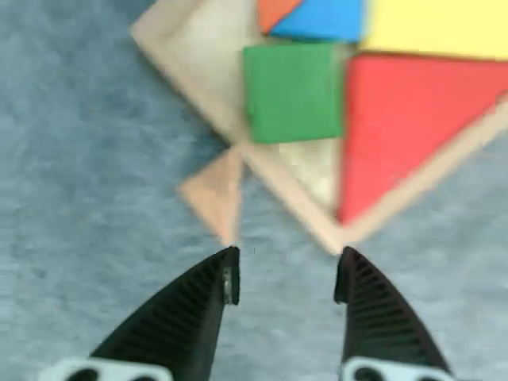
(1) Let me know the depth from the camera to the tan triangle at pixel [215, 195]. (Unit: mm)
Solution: about 153 mm
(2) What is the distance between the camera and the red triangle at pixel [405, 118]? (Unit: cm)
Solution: about 13.8 cm
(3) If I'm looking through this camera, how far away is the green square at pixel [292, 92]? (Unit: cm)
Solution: about 13.6 cm
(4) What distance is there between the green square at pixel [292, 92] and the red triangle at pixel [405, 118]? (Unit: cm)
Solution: about 4.5 cm
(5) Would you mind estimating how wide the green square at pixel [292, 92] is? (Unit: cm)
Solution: about 3.8 cm
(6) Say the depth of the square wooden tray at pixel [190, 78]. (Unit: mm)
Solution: about 137 mm
